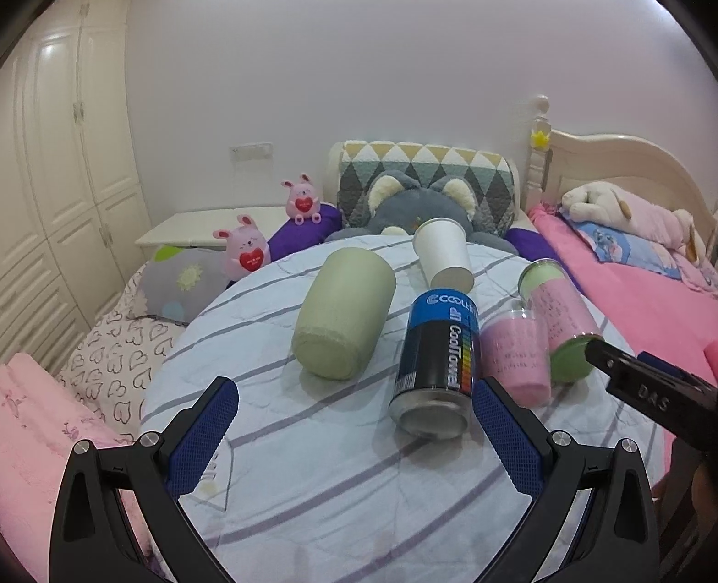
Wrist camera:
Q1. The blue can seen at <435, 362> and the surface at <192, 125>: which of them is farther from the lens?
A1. I'd go with the surface at <192, 125>.

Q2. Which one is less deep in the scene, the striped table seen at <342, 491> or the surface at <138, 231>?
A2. The striped table seen at <342, 491> is closer to the camera.

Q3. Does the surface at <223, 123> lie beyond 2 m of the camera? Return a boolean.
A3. False

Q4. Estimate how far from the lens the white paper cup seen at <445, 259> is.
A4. It's 29.7 cm away.

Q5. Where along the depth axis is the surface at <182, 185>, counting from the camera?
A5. It's 133.6 cm away.

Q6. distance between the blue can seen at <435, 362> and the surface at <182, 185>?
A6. Best guess: 172.4 cm.

